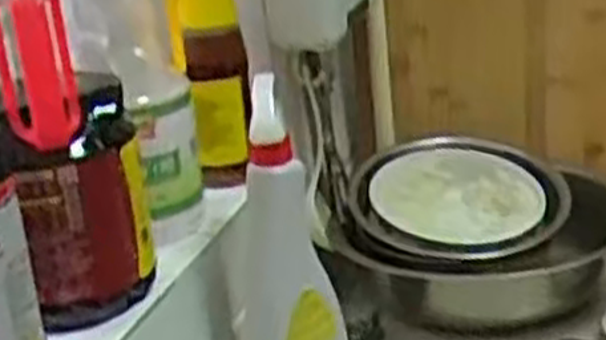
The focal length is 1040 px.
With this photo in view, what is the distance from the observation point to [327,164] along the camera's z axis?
1144mm

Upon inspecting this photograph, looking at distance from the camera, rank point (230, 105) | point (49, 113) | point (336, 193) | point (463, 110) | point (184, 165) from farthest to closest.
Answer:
1. point (463, 110)
2. point (336, 193)
3. point (230, 105)
4. point (184, 165)
5. point (49, 113)

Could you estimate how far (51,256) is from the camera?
2.375 feet

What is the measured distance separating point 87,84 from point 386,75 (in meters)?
0.63

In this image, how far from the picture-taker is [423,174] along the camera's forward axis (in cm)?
124.4

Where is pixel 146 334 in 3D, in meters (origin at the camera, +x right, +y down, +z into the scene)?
(-0.178, 0.188, 1.206)

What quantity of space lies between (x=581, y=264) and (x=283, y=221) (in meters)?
0.32

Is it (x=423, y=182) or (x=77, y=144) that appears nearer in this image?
(x=77, y=144)

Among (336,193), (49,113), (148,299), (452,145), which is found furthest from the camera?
(452,145)

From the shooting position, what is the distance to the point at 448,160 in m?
1.25

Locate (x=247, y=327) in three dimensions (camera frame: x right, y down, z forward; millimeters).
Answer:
(-45, 130, 865)

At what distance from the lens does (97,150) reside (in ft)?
2.42

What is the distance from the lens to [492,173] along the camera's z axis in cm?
123.4

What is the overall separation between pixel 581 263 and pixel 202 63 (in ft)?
1.37

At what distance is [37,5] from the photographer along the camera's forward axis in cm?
70.5

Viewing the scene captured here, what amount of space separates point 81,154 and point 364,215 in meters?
0.43

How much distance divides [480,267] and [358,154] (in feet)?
1.19

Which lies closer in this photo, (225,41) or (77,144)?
(77,144)

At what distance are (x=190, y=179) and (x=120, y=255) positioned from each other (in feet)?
0.60

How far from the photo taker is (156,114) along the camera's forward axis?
86.7 cm

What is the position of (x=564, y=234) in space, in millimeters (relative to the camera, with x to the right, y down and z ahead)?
(266, 66, 1046)

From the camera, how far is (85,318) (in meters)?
0.75

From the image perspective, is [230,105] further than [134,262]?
Yes
